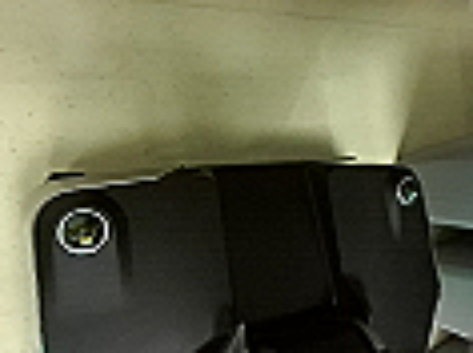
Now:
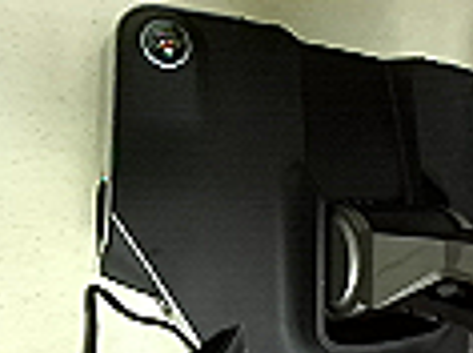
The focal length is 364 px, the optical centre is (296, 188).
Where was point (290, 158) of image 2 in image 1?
[217, 306]
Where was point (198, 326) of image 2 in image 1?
out of view
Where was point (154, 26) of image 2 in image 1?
[69, 219]
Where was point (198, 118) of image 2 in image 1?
[124, 290]
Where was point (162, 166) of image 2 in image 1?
[93, 346]
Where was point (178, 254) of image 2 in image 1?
out of view
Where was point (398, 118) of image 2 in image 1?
[320, 226]
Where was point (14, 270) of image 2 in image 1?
out of view
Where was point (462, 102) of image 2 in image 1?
[377, 200]
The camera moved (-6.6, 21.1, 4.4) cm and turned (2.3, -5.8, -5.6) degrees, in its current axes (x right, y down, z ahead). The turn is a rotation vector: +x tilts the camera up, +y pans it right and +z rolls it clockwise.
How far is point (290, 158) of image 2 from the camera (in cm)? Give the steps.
Match in image 1: (217, 306)
Lens distortion: small
Corrected for the turn = (217, 306) rotated by (-2.3, 5.8, 5.6) degrees = (242, 314)
Shift in y = 314 - 158 = 156 px
Pixels from centre = 314 - 188 = 126 px
Depth = (focal length * move down - pixels from centre * move ahead) / shift = (364 * 21.1 - 126 * 4.4) / 156 = (7680.4 - 554.4) / 156 = 7126 / 156 = 45.7 cm
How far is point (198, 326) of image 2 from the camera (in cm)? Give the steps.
Match in image 1: out of view, so can't triangulate
Estimated depth ~ 39.5 cm
